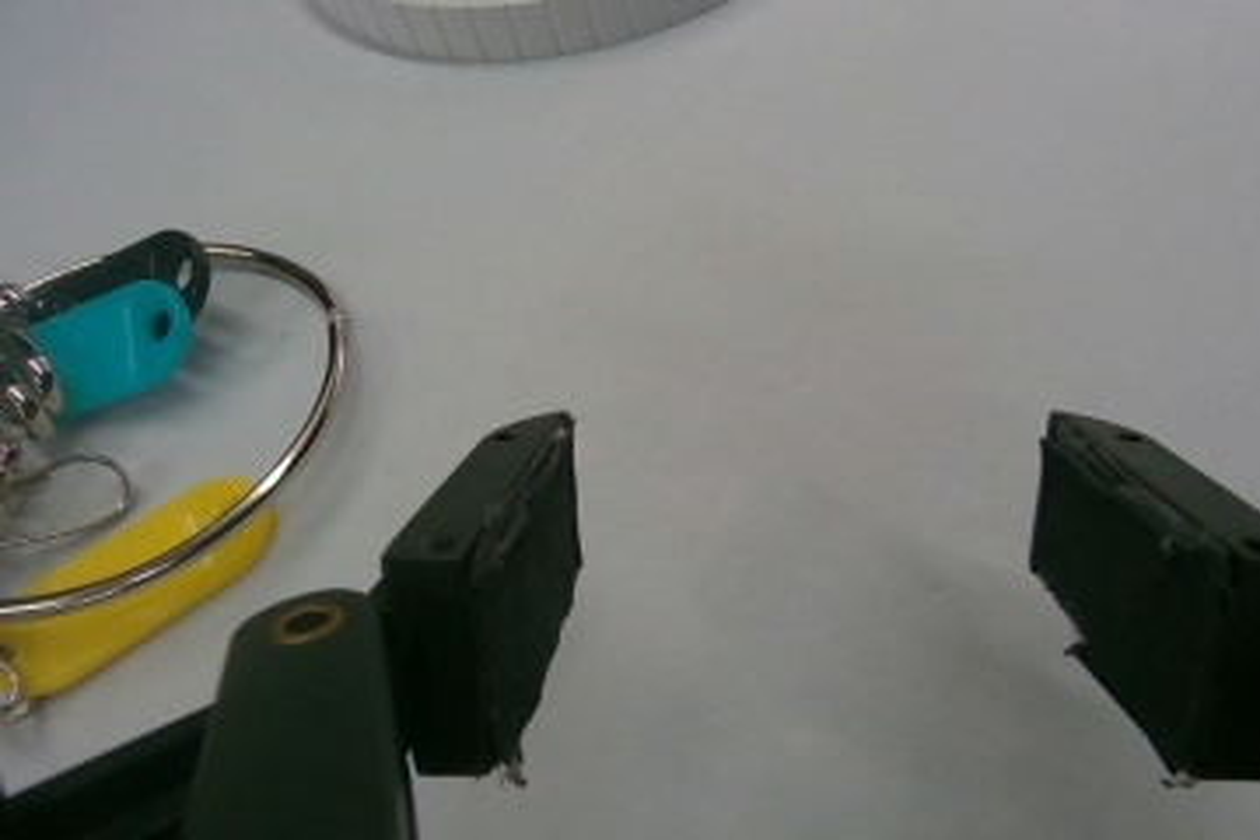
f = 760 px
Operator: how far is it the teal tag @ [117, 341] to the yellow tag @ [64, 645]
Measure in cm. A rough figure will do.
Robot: approx. 6 cm
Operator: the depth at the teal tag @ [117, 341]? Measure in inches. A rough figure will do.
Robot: approx. 6 in
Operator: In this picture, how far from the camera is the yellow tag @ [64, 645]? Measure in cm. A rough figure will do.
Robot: approx. 12 cm
